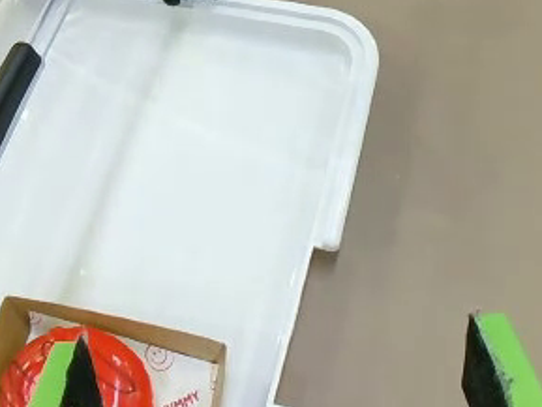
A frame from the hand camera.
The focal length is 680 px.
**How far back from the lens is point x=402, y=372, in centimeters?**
40.6

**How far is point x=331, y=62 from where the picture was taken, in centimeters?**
48.4

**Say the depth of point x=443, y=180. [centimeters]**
45.4

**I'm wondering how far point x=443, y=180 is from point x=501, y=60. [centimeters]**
11.4

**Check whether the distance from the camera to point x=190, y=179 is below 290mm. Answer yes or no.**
no

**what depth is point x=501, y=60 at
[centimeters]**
48.9

